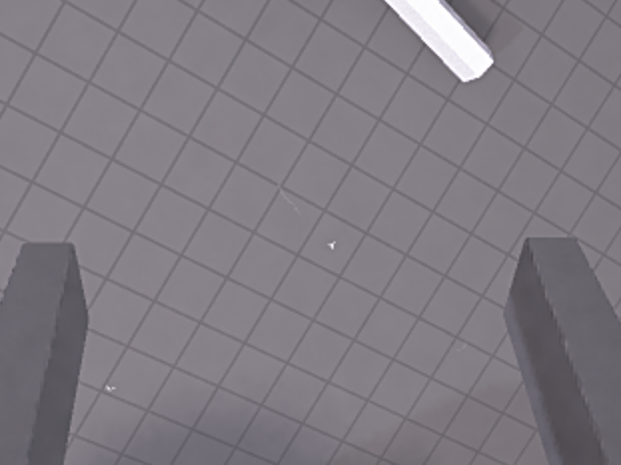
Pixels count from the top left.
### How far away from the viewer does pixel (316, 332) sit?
20.9 centimeters.

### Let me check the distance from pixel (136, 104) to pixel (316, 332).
7.2 centimeters.

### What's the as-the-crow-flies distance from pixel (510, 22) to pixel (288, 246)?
7.5 centimeters.

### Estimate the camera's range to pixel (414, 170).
20.2 centimeters.

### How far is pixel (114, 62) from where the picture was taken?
17.4 centimeters.

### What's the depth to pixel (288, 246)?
19.9 centimeters.

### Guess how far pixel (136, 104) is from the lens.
17.8 centimeters.

